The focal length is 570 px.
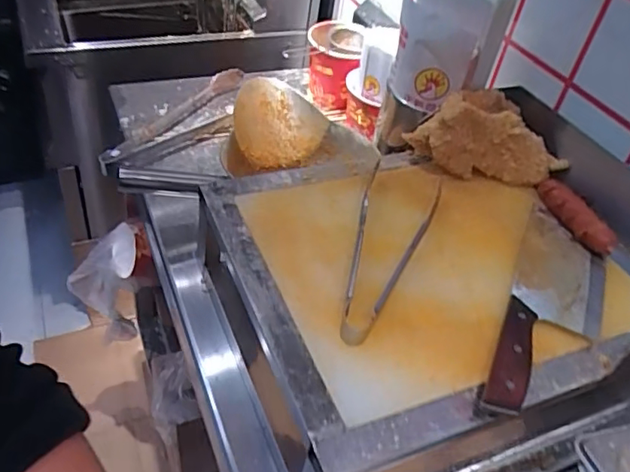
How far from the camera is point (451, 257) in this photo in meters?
0.574

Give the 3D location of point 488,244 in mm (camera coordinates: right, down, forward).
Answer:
(179, 8, 594)

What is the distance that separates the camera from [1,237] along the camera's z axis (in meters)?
1.710

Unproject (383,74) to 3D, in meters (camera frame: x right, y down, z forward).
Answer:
(0.102, -0.243, 0.840)

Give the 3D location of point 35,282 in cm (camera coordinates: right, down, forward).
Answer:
(-80.7, 13.3, 161.0)

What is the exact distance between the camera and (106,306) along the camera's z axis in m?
1.141

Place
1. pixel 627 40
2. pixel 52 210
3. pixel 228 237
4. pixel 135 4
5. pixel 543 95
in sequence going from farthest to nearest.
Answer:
pixel 52 210 > pixel 135 4 > pixel 543 95 > pixel 627 40 > pixel 228 237

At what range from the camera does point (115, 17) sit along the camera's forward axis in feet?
4.859

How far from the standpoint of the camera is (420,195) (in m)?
0.646

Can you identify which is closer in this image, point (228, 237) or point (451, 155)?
point (228, 237)

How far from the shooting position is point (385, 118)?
0.776 m

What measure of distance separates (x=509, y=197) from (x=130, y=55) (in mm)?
947

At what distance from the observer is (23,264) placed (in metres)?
1.646

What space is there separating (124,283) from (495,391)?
2.661 feet

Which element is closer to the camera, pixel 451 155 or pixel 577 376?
pixel 577 376

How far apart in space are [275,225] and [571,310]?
0.962 feet

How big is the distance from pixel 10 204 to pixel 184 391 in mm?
1167

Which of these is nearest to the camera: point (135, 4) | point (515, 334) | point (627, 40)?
point (515, 334)

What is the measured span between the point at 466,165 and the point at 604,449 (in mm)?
337

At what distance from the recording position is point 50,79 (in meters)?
1.095

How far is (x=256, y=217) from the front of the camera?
1.932 feet

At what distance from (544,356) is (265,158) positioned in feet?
1.561
